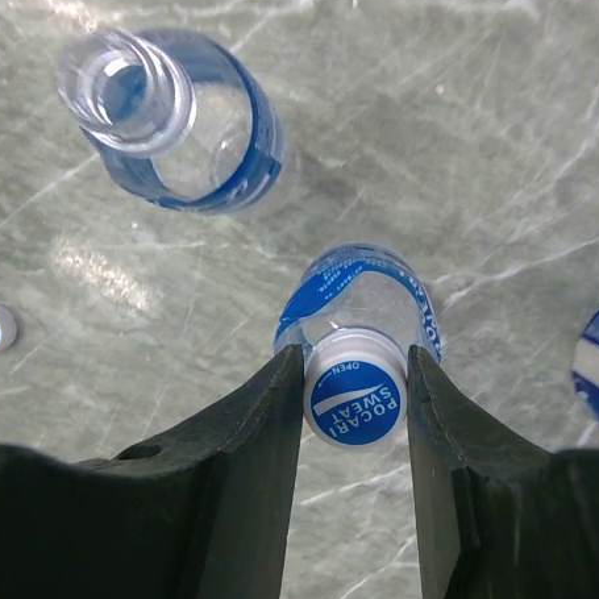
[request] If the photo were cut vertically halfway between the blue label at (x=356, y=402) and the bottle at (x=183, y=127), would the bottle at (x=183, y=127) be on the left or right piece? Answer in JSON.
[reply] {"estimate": "left"}
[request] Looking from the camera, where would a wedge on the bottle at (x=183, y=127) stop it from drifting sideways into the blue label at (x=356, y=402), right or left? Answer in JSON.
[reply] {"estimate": "right"}
